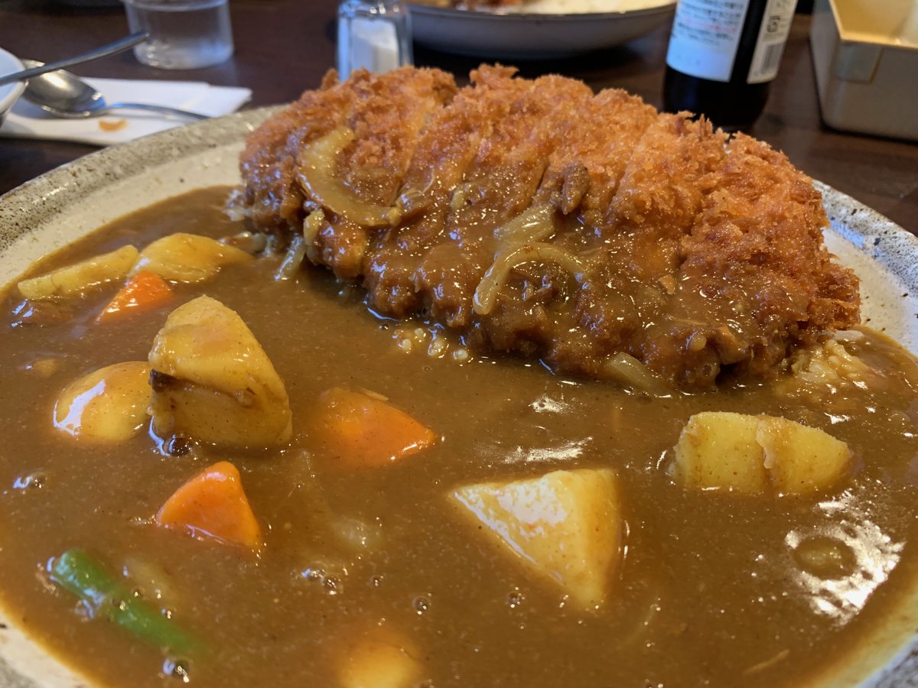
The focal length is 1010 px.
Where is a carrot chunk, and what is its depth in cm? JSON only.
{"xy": [366, 430], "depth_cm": 27.3}
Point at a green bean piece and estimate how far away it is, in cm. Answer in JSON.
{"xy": [116, 601], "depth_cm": 23.2}
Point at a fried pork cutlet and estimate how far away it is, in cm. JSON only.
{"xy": [554, 222], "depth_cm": 30.0}
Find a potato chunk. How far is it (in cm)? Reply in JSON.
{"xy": [756, 455], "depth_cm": 26.1}
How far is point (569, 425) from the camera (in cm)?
27.9
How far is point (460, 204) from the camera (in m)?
0.308
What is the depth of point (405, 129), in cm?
32.8
